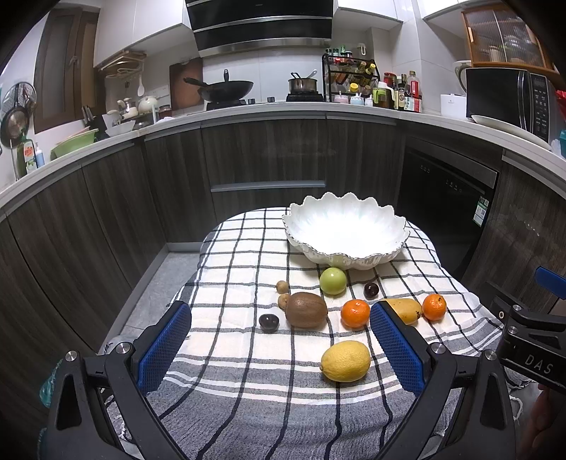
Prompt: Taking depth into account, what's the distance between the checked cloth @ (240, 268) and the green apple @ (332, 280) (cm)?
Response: around 19.1 centimeters

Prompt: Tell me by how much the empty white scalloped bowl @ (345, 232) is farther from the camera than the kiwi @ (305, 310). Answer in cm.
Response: around 24.3 centimeters

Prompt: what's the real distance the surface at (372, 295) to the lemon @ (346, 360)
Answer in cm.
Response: around 16.5 centimeters

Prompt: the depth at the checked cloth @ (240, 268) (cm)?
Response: around 44.2 centimeters

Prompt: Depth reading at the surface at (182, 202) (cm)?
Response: around 111.0 centimeters

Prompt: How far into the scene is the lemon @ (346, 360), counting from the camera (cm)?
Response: around 21.3 centimeters

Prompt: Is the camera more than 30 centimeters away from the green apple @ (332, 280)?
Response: yep

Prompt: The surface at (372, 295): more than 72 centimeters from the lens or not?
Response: nope

